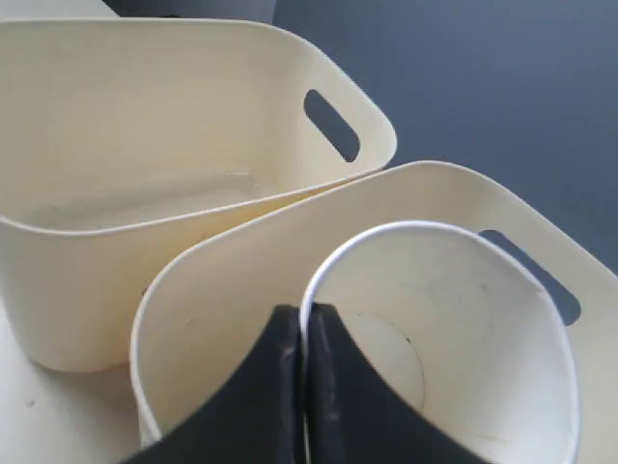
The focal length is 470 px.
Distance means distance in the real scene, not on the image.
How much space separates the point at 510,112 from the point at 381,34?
0.23 m

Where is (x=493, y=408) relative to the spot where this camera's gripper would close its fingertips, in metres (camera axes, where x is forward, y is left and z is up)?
(0.025, -0.057, -0.028)

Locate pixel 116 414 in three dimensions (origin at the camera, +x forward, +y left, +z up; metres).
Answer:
(0.286, 0.114, -0.120)

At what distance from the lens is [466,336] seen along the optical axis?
0.16 metres

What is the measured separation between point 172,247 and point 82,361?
114 millimetres

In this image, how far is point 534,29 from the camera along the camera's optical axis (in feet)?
1.88

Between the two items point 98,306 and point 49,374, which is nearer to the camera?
point 98,306

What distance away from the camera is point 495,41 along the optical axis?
0.61m

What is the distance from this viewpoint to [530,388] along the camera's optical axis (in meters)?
0.14

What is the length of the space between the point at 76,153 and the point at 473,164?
0.53 metres

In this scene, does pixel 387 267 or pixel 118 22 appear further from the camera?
pixel 118 22

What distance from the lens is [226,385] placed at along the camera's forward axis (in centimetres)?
8.0

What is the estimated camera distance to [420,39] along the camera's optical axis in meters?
0.69

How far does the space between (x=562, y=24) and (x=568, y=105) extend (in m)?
0.09

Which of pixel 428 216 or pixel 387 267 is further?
pixel 428 216

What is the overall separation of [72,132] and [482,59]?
1.674ft

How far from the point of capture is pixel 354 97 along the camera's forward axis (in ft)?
1.13

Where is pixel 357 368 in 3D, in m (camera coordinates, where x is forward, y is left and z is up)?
(0.086, -0.009, -0.028)

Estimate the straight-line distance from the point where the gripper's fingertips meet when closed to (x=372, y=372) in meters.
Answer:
0.04

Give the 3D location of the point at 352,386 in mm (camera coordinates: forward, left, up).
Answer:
(80, -8, -29)

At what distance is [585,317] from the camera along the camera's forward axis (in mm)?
290

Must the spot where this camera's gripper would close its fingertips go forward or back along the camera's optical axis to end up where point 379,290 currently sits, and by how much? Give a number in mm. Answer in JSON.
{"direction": "forward", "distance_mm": 40}

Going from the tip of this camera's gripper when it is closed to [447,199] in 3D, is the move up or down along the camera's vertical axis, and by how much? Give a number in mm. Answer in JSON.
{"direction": "up", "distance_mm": 40}

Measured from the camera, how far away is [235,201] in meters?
0.44

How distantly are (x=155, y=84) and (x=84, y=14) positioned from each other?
333 mm

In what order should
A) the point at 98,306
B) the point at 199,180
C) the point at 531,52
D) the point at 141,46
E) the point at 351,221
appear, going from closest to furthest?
the point at 98,306 < the point at 351,221 < the point at 141,46 < the point at 199,180 < the point at 531,52

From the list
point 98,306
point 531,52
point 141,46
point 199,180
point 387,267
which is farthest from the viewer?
point 531,52
